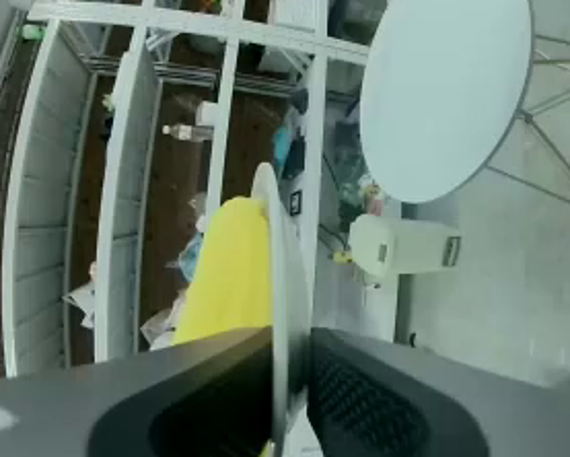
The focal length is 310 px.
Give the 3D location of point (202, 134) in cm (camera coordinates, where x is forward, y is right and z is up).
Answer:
(128.4, -36.0, 39.8)

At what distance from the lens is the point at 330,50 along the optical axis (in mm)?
1301

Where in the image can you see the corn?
(221,268)

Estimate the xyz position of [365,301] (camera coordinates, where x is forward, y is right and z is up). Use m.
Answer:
(1.609, 0.415, -0.389)

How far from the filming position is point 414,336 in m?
1.415

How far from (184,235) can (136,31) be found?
1129mm

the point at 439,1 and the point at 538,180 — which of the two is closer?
the point at 439,1

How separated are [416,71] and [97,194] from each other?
177.7cm

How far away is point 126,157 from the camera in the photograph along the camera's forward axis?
1.241 metres

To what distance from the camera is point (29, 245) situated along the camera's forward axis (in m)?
1.220

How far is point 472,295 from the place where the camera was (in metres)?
1.098

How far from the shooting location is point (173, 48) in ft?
5.618

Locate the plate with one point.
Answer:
[282,254]

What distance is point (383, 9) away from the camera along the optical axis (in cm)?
137.7

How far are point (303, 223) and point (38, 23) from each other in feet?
5.105

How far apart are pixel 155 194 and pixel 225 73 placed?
0.890m

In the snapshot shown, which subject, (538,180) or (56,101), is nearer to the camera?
(538,180)

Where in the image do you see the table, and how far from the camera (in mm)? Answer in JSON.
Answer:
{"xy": [445, 66], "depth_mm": 427}

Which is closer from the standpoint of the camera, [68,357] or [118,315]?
[118,315]

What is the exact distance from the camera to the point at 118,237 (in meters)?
1.305
